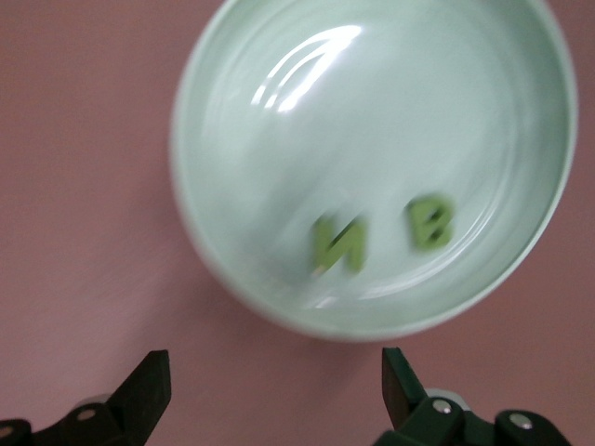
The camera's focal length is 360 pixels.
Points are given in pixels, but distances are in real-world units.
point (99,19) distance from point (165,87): 1.7 inches
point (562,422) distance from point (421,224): 7.8 inches
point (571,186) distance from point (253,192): 7.4 inches
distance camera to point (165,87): 7.4 inches
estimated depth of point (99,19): 7.0 inches
